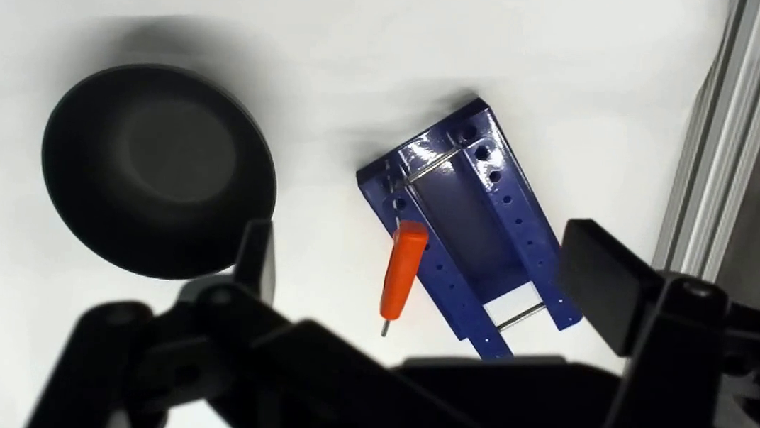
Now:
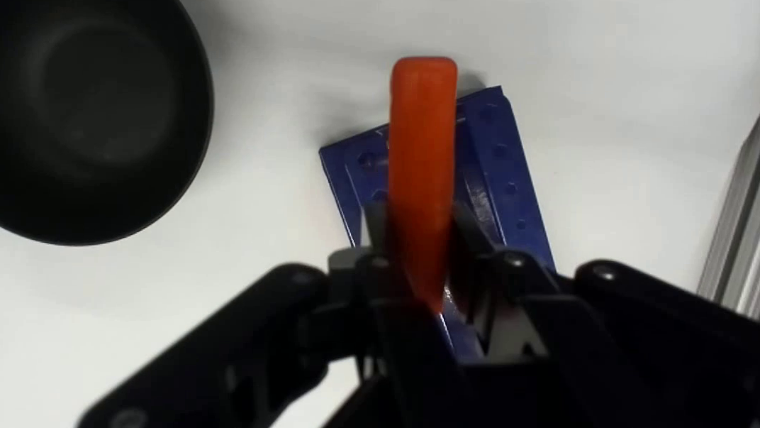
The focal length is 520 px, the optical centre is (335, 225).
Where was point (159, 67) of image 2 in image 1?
[216, 128]
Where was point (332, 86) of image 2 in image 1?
[354, 113]
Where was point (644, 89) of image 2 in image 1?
[611, 65]
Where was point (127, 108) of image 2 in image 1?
[199, 164]
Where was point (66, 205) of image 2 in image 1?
[176, 248]
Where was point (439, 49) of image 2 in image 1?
[436, 66]
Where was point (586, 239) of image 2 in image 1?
[575, 190]
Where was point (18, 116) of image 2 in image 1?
[121, 191]
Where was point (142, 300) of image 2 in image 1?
hidden
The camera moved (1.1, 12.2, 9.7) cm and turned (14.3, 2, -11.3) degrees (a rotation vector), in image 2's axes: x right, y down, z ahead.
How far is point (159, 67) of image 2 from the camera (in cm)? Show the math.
Same point in image 1: (216, 128)
Lens distortion: small
Without the rotation = (216, 128) rotated by (-14.3, -2, 11.3) degrees = (208, 235)
Shift in y = 235 - 67 = 168 px
Pixels from centre = 235 - 225 = 10 px
Depth = (focal length * move down - pixels from centre * move ahead) / shift = (520 * 12.2 - 10 * 9.7) / 168 = (6344 - 97) / 168 = 6247 / 168 = 37.2 cm
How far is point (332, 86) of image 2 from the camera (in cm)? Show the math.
Same point in image 1: (354, 113)
Lens distortion: small
Without the rotation = (354, 113) rotated by (-14.3, -2, 11.3) degrees = (344, 248)
Shift in y = 248 - 86 = 162 px
Pixels from centre = 248 - 225 = 23 px
Depth = (focal length * move down - pixels from centre * move ahead) / shift = (520 * 12.2 - 23 * 9.7) / 162 = (6344 - 223.1) / 162 = 6120.9 / 162 = 37.8 cm
